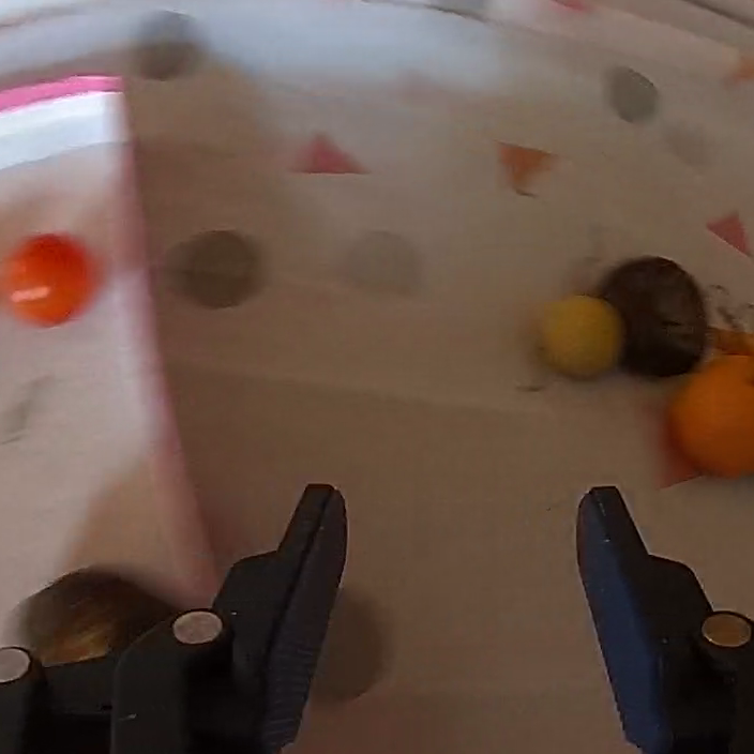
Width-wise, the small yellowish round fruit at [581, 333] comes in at 2.8 cm.
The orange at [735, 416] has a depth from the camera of 19.5 cm.
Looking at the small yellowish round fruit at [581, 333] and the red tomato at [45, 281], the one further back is the small yellowish round fruit.
